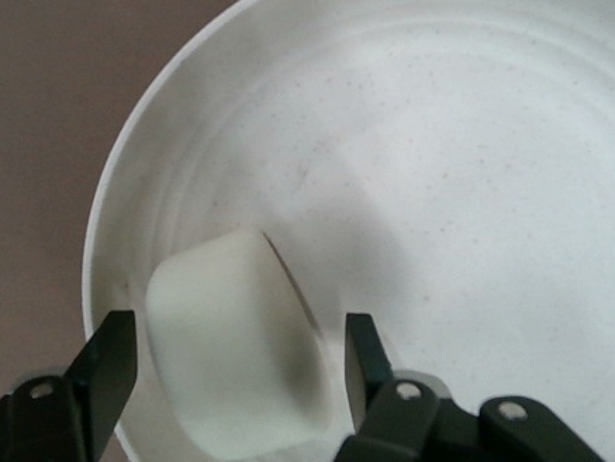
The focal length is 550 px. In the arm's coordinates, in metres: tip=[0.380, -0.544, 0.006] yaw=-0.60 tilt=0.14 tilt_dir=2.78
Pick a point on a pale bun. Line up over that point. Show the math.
Pale bun: pixel (228, 338)
Going straight down, the gripper lands at: (238, 358)
Error right in the image: about 0.003 m
Error up in the image: about 0.018 m
Image right, in the arm's axes = (cos(yaw), sin(yaw)) = (cos(-0.60), sin(-0.60)) = (0.825, -0.565)
Image up, in the arm's axes = (-sin(yaw), cos(yaw)) = (0.565, 0.825)
Move = error right * image right + error up * image up = 0.003 * (0.825, -0.565) + 0.018 * (0.565, 0.825) = (0.013, 0.013) m
Goal = tip + move = (0.380, -0.544) + (0.013, 0.013) = (0.393, -0.531) m
Length of the move = sqrt(0.013^2 + 0.013^2) = 0.018 m
Lined up before the move (within 0.02 m)? 0.018 < 0.02, so yes
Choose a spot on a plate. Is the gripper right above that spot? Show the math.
Plate: pixel (493, 159)
Going straight down, the gripper lands at: (238, 358)
Error right in the image: about 0.073 m
Error up in the image: about 0.060 m
Image right, in the arm's axes = (cos(yaw), sin(yaw)) = (cos(-0.60), sin(-0.60)) = (0.825, -0.565)
Image up, in the arm's axes = (-sin(yaw), cos(yaw)) = (0.565, 0.825)
Move = error right * image right + error up * image up = 0.073 * (0.825, -0.565) + 0.060 * (0.565, 0.825) = (0.094, 0.008) m
Goal = tip + move = (0.380, -0.544) + (0.094, 0.008) = (0.474, -0.536) m
Length of the move = sqrt(0.094^2 + 0.008^2) = 0.094 m
Lined up (within 0.02 m)? 0.094 >= 0.02, so no
